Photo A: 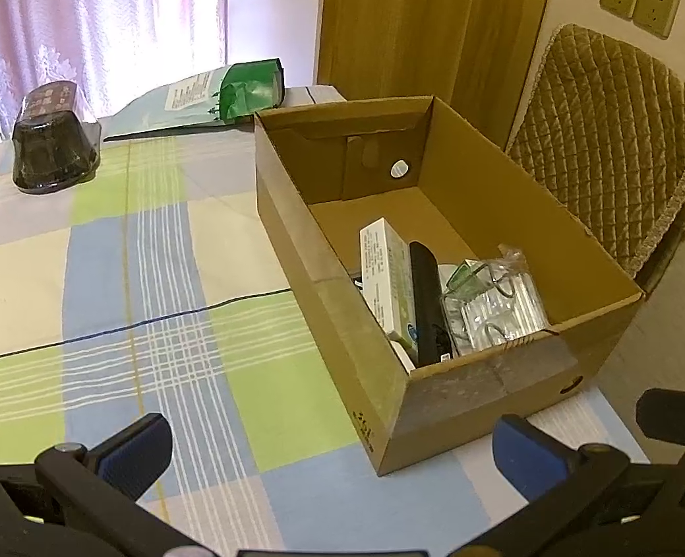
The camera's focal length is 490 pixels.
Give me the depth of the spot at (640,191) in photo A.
Approximately 71.4 centimetres

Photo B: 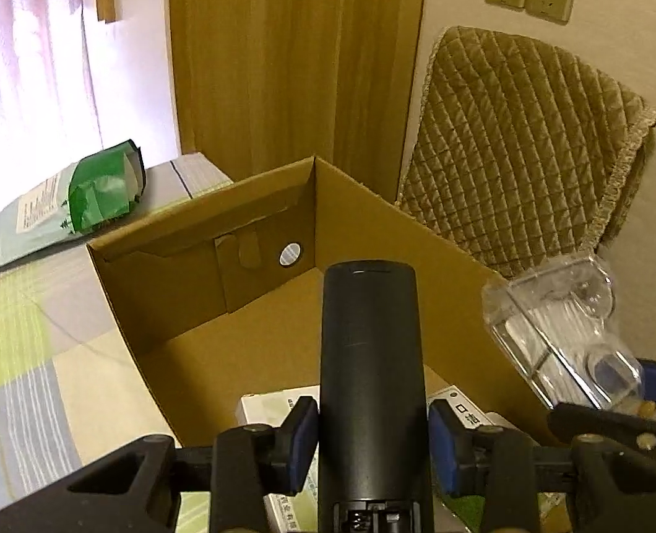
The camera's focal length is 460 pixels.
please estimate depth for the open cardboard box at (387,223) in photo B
Approximately 35.4 centimetres

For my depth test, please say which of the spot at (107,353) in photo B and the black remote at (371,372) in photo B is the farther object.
The spot at (107,353) in photo B

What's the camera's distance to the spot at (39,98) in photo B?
Approximately 111.1 centimetres

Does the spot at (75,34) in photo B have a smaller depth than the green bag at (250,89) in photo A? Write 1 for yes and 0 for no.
0

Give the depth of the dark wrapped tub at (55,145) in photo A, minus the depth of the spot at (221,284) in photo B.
13.2 centimetres

